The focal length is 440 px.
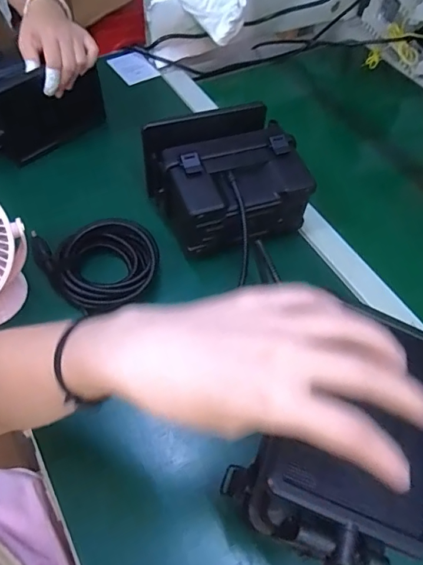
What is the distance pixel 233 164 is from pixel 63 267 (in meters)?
0.23

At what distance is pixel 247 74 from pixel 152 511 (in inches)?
31.26

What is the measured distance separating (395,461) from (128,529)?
284 millimetres

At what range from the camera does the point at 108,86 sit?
30.67 inches

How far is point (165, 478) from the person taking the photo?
1.406 ft

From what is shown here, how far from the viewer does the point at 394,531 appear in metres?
0.28

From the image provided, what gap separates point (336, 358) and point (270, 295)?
49mm

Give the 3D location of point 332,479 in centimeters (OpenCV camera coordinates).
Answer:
(7.9, 12.8, 28.8)

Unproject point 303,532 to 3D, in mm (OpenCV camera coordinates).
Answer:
(57, 155, 272)

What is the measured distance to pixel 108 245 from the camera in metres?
0.55

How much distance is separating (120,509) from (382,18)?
99.8 cm

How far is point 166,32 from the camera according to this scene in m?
0.76

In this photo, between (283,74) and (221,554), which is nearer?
(221,554)

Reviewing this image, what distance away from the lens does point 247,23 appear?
79.8 centimetres

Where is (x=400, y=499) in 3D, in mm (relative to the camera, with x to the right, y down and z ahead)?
(126, 145, 294)

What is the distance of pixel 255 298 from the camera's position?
0.24 m

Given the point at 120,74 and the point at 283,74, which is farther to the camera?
the point at 283,74

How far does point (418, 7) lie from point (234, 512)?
80.1cm

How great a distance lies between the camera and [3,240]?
441 mm

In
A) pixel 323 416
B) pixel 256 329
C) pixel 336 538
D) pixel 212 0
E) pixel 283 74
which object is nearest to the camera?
pixel 323 416

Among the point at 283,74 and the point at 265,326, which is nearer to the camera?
the point at 265,326

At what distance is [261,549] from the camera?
395 millimetres

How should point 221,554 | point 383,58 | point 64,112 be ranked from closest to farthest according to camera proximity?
point 221,554 → point 64,112 → point 383,58
